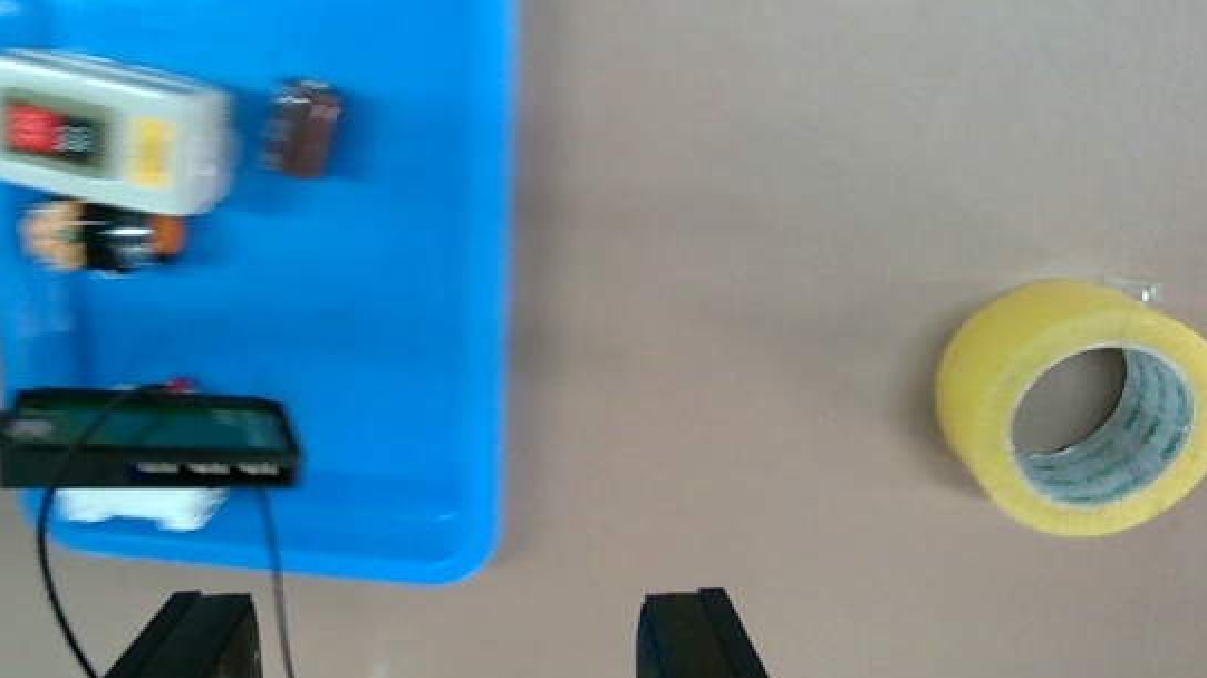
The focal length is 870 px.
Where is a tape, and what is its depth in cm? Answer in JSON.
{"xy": [1109, 480], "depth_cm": 41.0}
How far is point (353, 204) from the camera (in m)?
0.432
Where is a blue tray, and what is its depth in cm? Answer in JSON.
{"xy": [342, 295], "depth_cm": 44.9}
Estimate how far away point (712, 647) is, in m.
0.137
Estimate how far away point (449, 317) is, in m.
0.446
